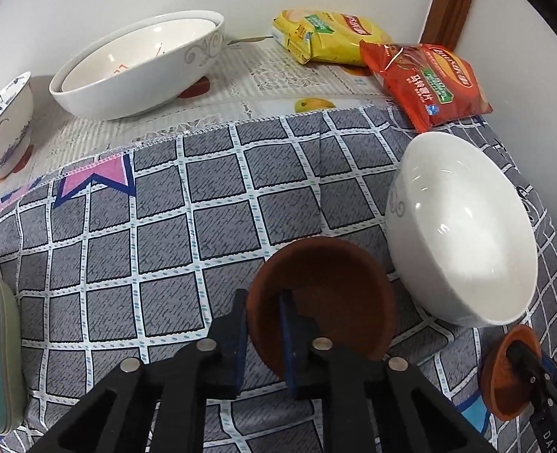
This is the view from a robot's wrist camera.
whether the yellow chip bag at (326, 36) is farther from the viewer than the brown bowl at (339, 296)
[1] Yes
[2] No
[1] Yes
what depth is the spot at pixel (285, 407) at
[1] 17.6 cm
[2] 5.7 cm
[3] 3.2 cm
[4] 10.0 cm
[4] 10.0 cm
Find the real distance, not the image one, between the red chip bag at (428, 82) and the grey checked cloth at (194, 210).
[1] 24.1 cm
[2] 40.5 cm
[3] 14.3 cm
[1] 24.1 cm
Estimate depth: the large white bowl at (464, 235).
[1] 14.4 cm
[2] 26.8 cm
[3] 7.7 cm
[1] 14.4 cm
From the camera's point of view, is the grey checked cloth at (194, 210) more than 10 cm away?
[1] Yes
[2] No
[1] Yes
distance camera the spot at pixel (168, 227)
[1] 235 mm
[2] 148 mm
[2] 148 mm
